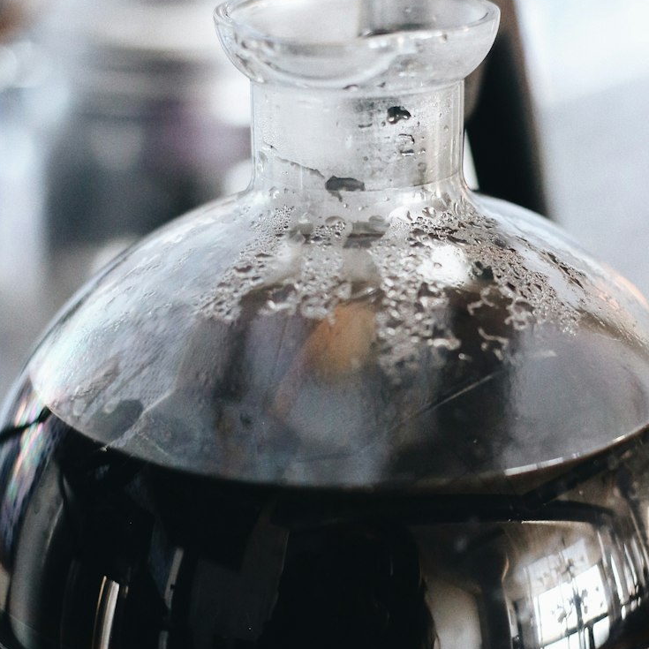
the clear glass bottle located at <358, 429> distance from viewpoint:
414 millimetres
the glass neck of carafe located at <358, 147> depth estimate:
441 millimetres
